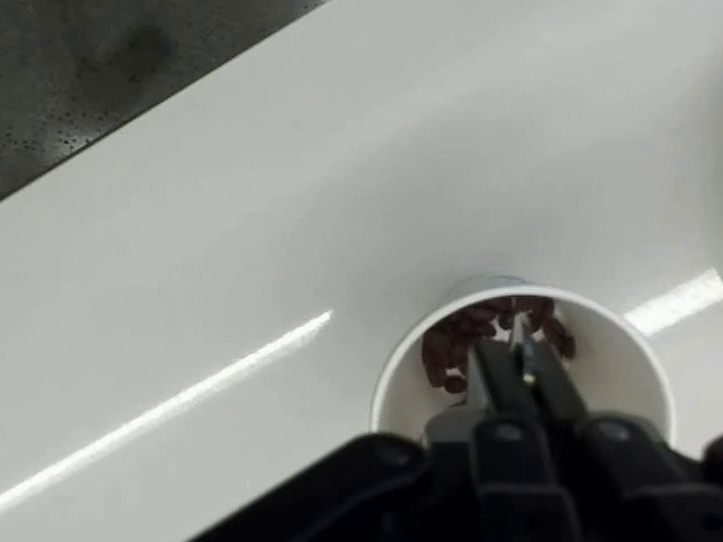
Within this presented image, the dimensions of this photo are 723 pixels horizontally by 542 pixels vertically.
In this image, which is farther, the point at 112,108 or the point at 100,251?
the point at 112,108

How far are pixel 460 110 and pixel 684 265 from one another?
11.3 cm

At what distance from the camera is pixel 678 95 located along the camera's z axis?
0.330 metres

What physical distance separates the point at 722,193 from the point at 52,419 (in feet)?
1.020

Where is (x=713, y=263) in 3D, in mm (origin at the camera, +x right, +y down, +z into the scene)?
(145, -3, 338)

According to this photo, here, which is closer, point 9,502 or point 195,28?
point 9,502

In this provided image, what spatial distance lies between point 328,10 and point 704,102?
15.6 cm

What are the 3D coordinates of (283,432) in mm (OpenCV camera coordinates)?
(-35, 73, 369)

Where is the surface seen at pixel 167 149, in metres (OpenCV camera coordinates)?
(-0.084, -0.052, 0.357)

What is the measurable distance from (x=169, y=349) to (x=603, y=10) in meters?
0.233

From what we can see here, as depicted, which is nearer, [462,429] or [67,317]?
[462,429]

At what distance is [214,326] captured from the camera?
36.6 cm

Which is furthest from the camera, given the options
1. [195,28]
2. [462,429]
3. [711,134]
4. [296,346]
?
[195,28]

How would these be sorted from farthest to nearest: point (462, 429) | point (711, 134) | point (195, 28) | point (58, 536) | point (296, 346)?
point (195, 28), point (58, 536), point (296, 346), point (711, 134), point (462, 429)

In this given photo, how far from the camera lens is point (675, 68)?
1.079 ft

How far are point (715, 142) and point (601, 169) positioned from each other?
46 mm

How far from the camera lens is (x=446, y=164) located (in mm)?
344

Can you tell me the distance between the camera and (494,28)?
1.096ft

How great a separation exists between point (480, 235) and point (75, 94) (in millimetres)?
1069

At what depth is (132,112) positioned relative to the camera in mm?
1260

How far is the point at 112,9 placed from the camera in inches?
48.80

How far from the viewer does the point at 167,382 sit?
37.2 centimetres

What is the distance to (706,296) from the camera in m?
0.341
